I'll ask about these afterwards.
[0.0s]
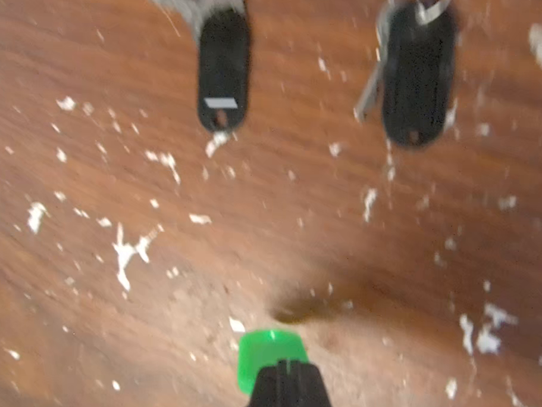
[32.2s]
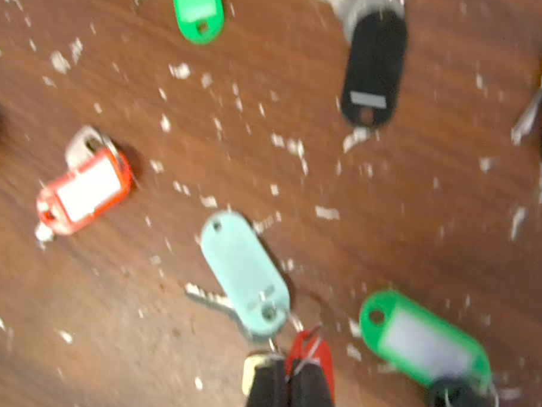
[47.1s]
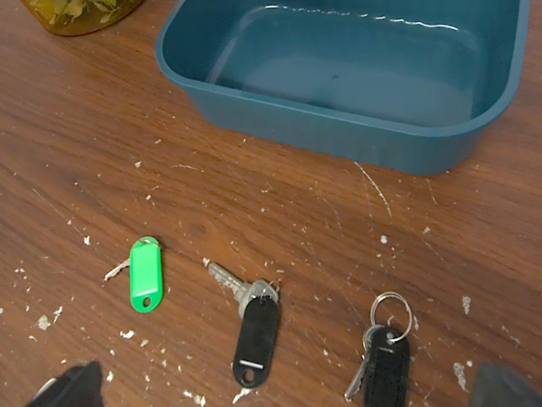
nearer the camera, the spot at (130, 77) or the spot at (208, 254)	spot at (208, 254)
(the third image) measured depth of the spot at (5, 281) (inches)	12.4
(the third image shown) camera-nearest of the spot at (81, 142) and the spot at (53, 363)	spot at (53, 363)
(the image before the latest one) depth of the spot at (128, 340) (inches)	7.3
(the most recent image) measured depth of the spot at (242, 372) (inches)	9.9
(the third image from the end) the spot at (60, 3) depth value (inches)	7.9
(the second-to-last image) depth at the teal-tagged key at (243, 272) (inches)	6.8
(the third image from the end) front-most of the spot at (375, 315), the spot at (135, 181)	spot at (375, 315)
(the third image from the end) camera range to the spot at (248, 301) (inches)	6.7
